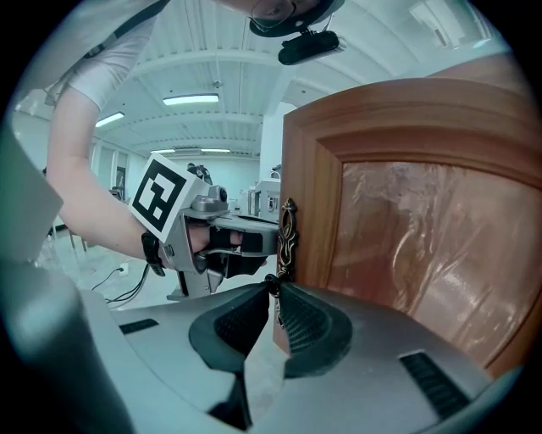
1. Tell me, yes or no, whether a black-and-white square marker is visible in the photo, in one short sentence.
Yes, a black-and-white square marker is visible.
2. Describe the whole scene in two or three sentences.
A wide-angle view from a gripper shows its dark, ridged fingertips at an ornate metal handle on a brown wooden door with a shiny panel. To the left, a person's arm with a dark wristband reaches in with a grey device bearing a black-and-white square marker. Behind them is a bright, white room with ceiling lights.
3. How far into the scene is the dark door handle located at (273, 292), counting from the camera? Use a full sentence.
The distance between the lens and the dark door handle located at (273, 292) is 105 mm.
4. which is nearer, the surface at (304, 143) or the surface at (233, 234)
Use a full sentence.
From the camera's viewpoint, the closer of the surface at (304, 143) and the surface at (233, 234) is the surface at (304, 143).
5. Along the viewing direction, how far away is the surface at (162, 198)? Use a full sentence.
Along the camera's viewing axis, the surface at (162, 198) is 95 mm out.
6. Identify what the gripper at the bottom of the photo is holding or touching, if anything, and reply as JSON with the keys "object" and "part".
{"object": "wooden cabinet door", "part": "ornate dark metal handle"}
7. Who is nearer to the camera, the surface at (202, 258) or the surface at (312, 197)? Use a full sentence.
Comparing the surface at (202, 258) with the surface at (312, 197), the nearer to the camera is the surface at (312, 197).
